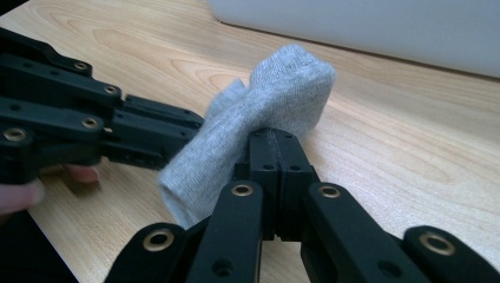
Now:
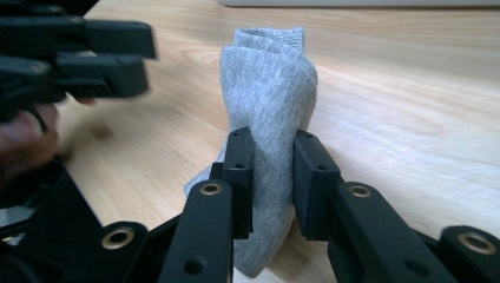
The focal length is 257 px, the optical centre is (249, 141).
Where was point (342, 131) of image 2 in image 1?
[356, 168]
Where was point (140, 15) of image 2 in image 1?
[117, 12]
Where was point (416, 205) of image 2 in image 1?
hidden
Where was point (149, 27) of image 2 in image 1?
moved
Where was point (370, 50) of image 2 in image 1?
[375, 93]
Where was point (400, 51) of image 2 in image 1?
[403, 98]
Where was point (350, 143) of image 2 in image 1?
[365, 181]
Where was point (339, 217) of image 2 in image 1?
on the gripper
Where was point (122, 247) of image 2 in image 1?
on the gripper
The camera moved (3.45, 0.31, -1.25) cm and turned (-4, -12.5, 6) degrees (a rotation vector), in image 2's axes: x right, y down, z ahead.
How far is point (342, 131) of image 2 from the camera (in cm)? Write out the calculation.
Same point in image 1: (356, 168)
Lens distortion: small
Without the rotation = (356, 168) rotated by (4, 12.5, -6) degrees = (431, 136)
Disparity in x = 431 - 342 = 89 px
Pixels from centre = 431 - 249 = 182 px
Depth = (focal length * move right - pixels from centre * move ahead) / disparity = (257 * 3.45 - 182 * (-1.25)) / 89 = (886.65 - (-227.5)) / 89 = 1114.15 / 89 = 12.5 cm
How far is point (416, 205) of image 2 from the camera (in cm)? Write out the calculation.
Same point in image 1: hidden, so can't triangulate
Estimated depth: about 9.8 cm
